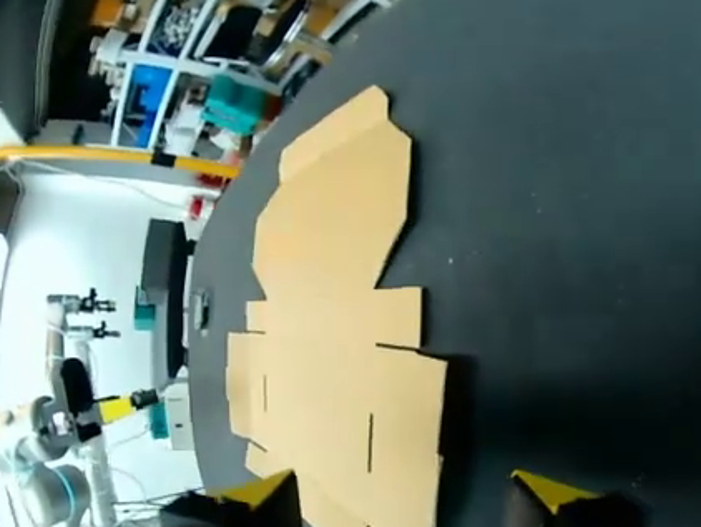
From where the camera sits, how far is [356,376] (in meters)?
0.241

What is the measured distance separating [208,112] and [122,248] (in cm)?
155.8

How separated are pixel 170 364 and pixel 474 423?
1388 millimetres

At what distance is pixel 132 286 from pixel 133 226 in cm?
62.2

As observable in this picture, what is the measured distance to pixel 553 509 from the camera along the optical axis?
0.179ft

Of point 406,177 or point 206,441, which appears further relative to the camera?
point 206,441

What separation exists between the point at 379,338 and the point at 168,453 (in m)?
3.184

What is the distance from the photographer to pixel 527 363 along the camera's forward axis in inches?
5.65

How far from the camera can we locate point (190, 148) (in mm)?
3127

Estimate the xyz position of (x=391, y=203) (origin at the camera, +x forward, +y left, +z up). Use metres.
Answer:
(0.242, -0.027, 0.042)

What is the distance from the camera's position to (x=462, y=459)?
0.520 ft

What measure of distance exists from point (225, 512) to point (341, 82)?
1.317 feet

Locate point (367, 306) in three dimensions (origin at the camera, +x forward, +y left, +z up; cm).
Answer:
(24.2, -1.2, -3.0)

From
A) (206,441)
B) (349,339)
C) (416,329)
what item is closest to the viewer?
(416,329)

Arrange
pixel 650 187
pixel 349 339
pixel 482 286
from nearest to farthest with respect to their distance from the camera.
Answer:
pixel 650 187, pixel 482 286, pixel 349 339

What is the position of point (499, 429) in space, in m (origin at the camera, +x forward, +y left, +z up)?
(0.146, -0.073, -0.081)

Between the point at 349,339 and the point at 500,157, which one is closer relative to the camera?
the point at 500,157

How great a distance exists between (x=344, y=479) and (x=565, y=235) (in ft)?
0.766

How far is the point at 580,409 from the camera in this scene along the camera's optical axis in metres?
0.116

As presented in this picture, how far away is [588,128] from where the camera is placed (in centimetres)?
13.8

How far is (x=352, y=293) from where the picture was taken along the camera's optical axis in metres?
0.261

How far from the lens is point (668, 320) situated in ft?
0.310

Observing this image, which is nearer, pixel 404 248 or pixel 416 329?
pixel 416 329
